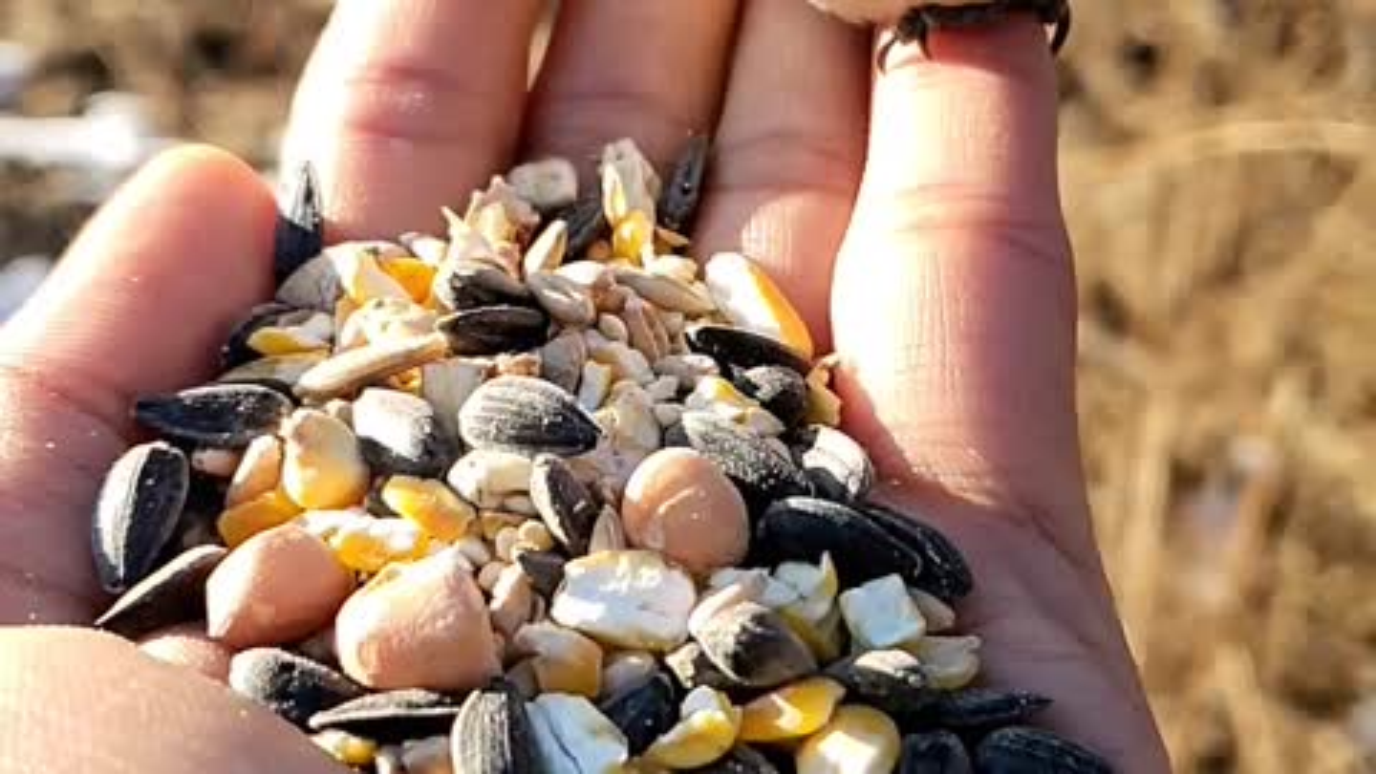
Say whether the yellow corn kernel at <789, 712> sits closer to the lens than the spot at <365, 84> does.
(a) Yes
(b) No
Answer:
(a) Yes
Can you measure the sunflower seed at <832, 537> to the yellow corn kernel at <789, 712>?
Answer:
15 millimetres
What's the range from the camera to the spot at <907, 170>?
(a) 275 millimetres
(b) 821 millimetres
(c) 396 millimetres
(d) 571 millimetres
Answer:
(a) 275 millimetres
